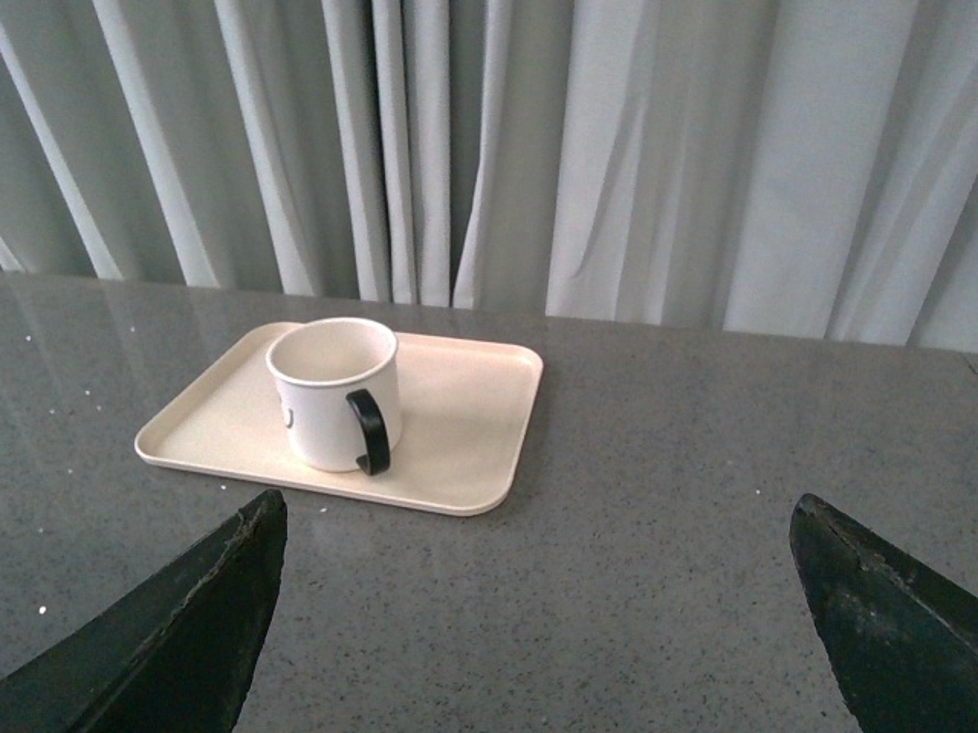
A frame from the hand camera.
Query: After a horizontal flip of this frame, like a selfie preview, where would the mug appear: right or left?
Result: right
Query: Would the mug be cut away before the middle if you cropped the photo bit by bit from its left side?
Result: yes
